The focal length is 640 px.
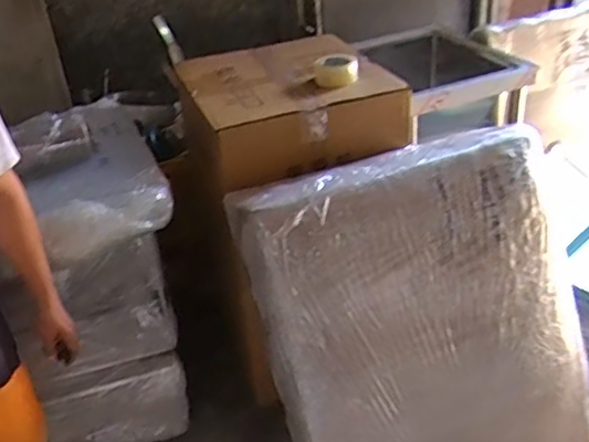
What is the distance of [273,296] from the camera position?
136.0cm

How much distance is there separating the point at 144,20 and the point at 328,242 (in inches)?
51.86

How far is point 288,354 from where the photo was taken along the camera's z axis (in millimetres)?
1379

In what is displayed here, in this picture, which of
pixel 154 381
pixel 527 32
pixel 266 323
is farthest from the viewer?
pixel 527 32

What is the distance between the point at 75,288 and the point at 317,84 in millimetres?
818

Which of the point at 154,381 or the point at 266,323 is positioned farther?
the point at 154,381

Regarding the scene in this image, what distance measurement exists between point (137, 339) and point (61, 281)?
31.0 cm

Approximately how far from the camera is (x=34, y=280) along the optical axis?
4.169ft

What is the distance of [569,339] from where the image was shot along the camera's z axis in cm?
159.0

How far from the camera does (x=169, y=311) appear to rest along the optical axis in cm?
178.4

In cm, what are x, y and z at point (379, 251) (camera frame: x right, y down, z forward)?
(18.3, 6.5, 138.6)

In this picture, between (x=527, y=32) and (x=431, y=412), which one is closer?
(x=431, y=412)

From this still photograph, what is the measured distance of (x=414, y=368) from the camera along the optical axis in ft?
4.73

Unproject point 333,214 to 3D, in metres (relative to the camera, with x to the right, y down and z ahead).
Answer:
(0.082, -0.013, 1.360)

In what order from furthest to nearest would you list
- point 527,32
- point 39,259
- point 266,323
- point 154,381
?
point 527,32
point 154,381
point 266,323
point 39,259

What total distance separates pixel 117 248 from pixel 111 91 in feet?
3.21

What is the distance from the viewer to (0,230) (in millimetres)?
1204

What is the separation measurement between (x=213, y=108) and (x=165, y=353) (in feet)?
2.32

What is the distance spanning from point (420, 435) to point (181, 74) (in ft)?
3.95

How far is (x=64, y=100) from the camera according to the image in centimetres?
197.0

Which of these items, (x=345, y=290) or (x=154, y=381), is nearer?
(x=345, y=290)

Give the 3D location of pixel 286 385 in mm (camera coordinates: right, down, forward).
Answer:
(-17, 361, 1417)

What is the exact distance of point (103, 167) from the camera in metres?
1.51
